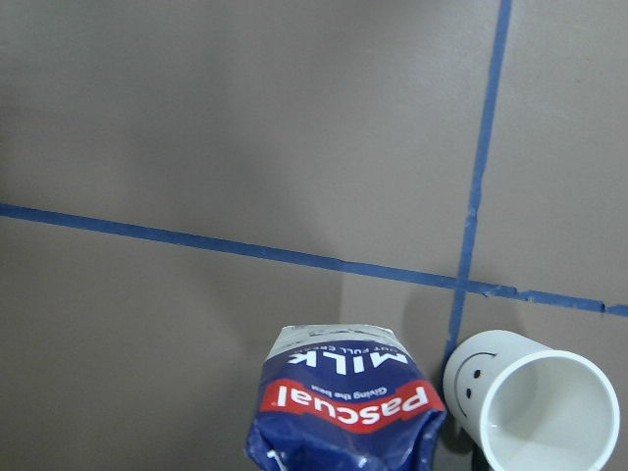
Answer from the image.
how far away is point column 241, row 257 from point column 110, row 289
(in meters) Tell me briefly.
Between point column 110, row 289 and point column 241, row 257, the distance is 0.106 metres.
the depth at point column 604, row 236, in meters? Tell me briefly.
From where the picture was taken, point column 604, row 236 is about 0.389 metres away.
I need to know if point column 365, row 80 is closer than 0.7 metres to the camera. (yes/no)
yes
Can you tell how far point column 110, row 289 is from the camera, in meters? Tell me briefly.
Point column 110, row 289 lies at roughly 0.360 metres from the camera.
